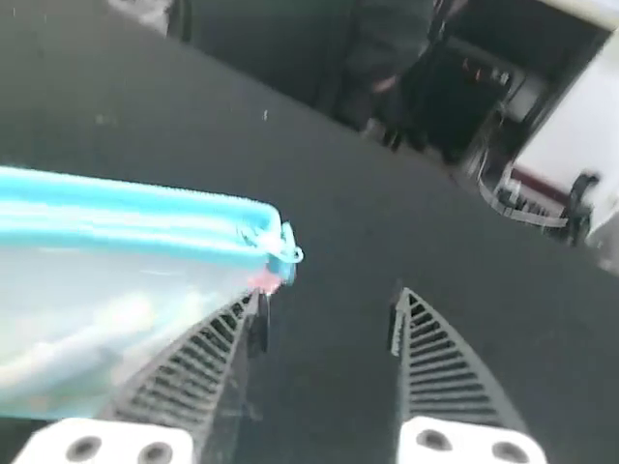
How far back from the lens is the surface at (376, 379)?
about 35.2 centimeters
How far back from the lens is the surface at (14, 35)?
about 55.4 centimeters
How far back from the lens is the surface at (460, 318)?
about 40.2 centimeters
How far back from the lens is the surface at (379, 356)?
about 36.5 centimeters
